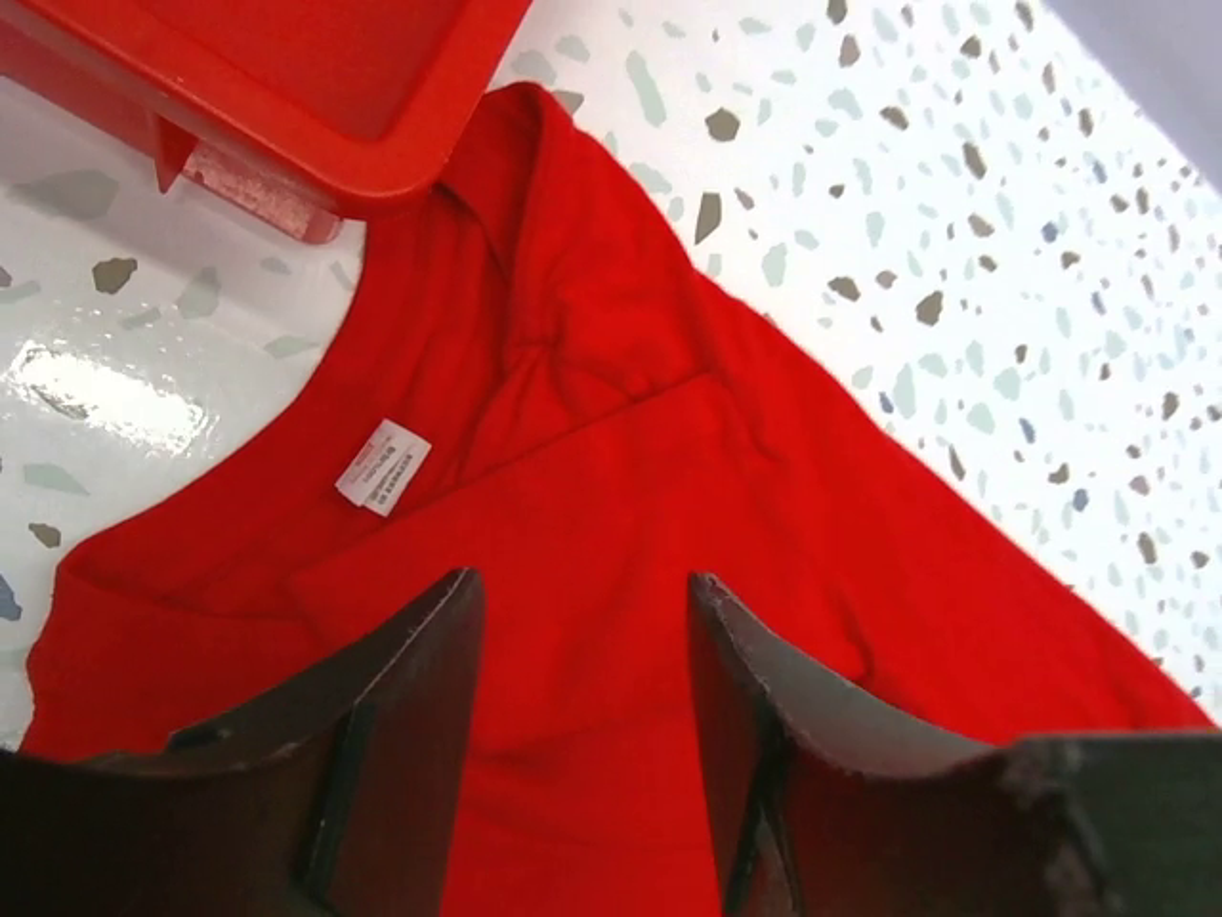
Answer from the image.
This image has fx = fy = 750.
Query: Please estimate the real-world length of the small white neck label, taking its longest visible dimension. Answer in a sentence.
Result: The real-world length of the small white neck label comes to approximately 28 mm.
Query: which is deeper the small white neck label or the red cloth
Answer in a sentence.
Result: Between the small white neck label and the red cloth, the greater distance from the camera belongs to the red cloth.
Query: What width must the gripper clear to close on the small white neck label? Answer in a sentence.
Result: The true width of the small white neck label is 17 mm.
